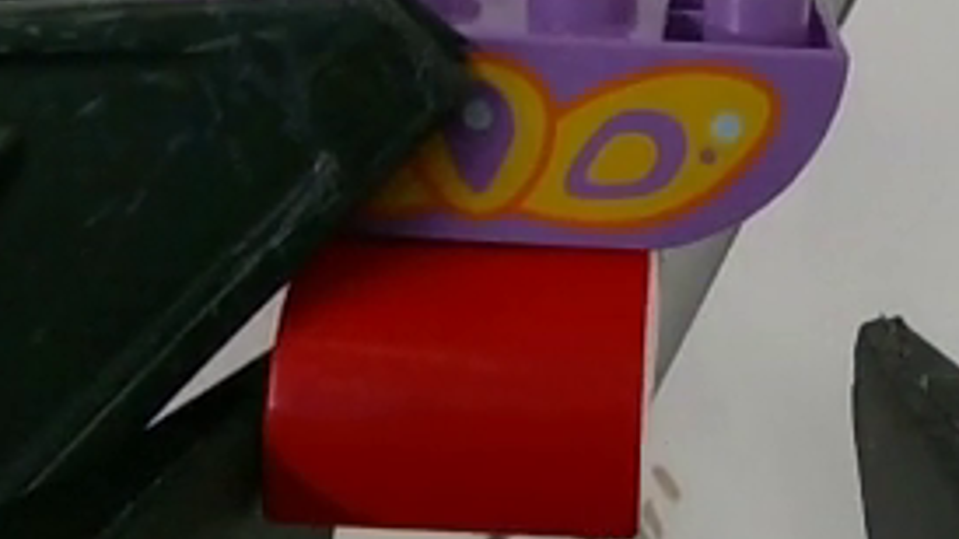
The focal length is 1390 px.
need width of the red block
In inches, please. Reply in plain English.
The breadth of the red block is about 1.2 inches.
